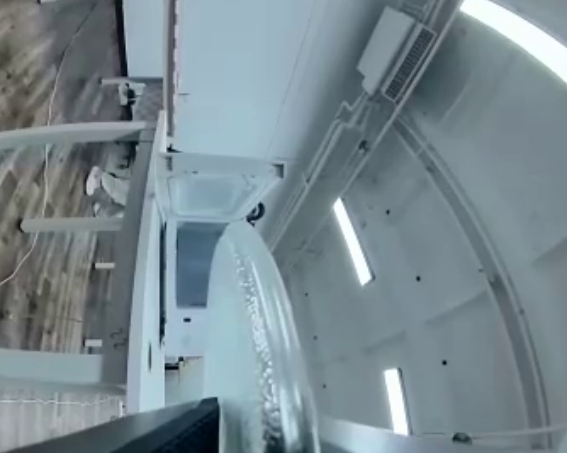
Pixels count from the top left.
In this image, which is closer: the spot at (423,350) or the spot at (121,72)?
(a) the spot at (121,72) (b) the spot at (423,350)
a
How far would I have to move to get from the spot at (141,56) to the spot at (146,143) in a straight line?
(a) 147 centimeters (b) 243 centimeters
b
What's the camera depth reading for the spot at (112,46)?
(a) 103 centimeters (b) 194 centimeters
b
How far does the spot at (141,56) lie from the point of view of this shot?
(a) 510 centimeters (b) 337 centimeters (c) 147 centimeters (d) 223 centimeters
d
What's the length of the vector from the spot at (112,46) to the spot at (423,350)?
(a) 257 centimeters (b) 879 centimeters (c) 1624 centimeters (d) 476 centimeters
d
